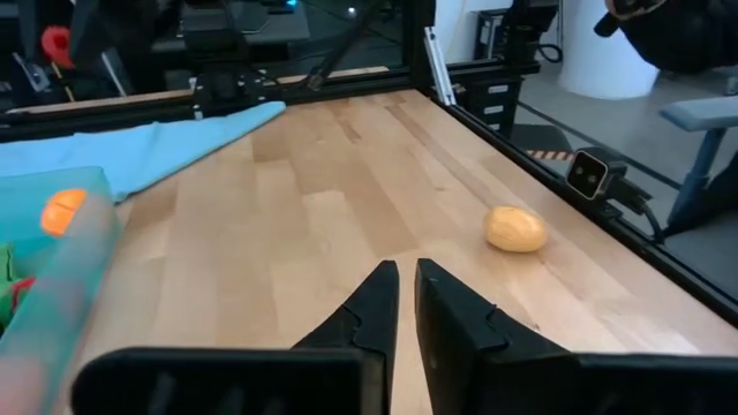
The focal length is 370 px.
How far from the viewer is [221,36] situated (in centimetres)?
58.8

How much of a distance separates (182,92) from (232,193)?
0.388 metres

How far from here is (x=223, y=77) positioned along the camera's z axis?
2.072ft

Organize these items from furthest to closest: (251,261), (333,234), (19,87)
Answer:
(19,87) → (333,234) → (251,261)

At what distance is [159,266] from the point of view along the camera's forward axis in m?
0.344

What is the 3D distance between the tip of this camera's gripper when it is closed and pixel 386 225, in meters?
0.281

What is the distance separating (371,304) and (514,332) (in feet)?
0.089

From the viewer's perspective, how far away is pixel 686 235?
0.724 meters

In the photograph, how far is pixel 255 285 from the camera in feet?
1.061

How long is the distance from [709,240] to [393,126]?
2.148 feet

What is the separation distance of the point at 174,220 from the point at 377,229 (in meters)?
0.220

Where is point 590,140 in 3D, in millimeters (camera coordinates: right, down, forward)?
(1475, -481, 2502)

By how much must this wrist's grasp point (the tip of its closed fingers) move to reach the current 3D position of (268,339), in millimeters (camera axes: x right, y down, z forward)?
(-88, 77, 169)

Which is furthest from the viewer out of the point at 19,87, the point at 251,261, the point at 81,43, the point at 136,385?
the point at 19,87

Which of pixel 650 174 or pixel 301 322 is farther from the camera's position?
pixel 650 174

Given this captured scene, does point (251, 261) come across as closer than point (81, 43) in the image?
No

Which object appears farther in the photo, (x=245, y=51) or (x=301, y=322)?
(x=245, y=51)

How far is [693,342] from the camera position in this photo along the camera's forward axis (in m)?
0.272

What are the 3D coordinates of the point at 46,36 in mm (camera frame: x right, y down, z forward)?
(-215, -115, 244)

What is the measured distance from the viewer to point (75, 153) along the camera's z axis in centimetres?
53.0

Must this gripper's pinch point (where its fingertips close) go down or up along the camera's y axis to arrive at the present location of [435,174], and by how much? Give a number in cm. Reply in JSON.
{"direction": "up", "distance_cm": 6.6}

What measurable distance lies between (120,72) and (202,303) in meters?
0.807

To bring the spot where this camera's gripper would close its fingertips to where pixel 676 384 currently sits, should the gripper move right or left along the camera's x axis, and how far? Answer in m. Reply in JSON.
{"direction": "right", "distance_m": 0.019}

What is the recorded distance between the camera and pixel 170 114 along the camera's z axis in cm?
62.8

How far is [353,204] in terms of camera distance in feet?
1.380

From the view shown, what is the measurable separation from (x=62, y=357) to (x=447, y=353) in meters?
0.300

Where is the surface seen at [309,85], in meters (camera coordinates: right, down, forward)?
(-0.114, -0.228, 0.676)
